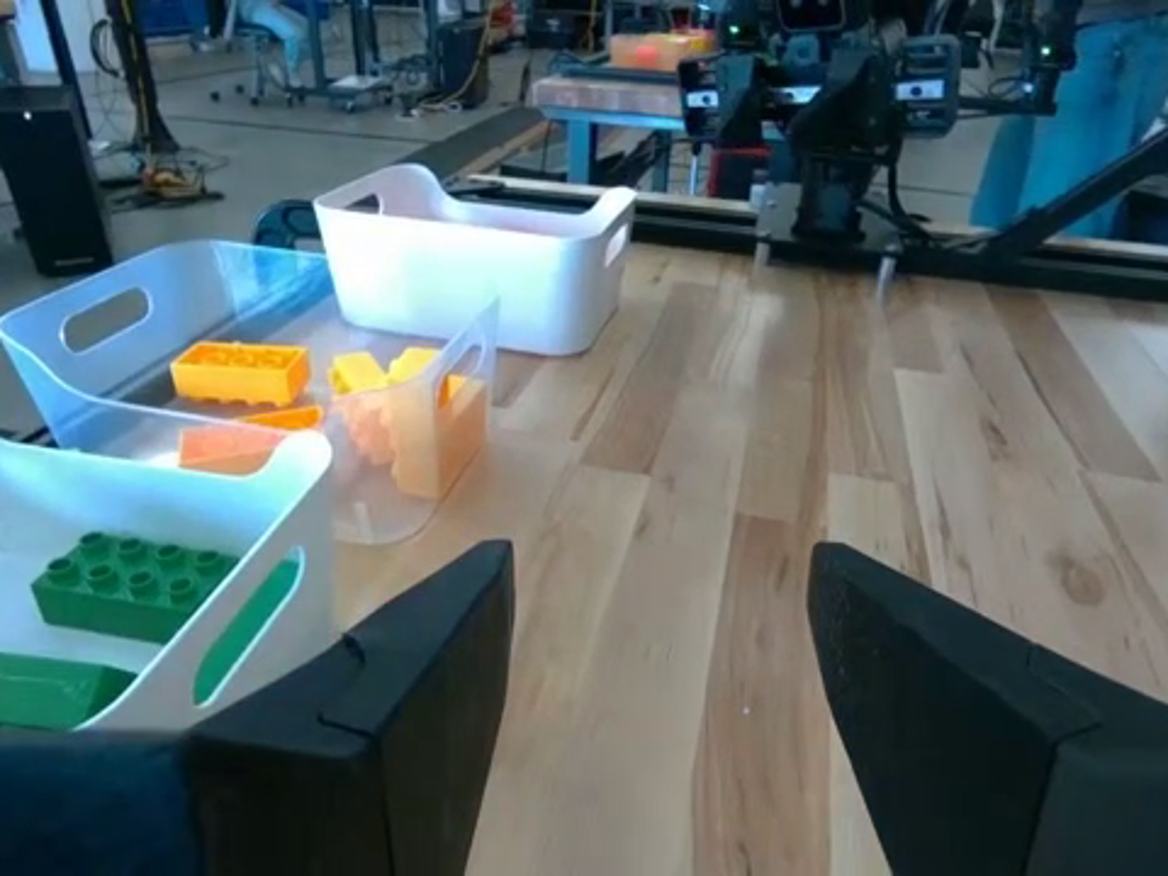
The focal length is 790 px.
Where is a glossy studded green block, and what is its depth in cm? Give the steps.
Position in the image: (125, 587)
Endpoints: (122, 637), (139, 541)
Size in the image = √((139 − 122)² + (637 − 541)²) = 97 px
Real size ≈ 3.6 cm
Distance = focal length × real size ÷ size in the image = 790 × 3.6 ÷ 97 = 29.3 cm
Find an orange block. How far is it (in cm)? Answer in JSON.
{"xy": [217, 448], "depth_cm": 33.2}
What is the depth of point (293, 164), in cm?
425.3
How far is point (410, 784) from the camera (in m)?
0.064
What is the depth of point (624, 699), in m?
0.284
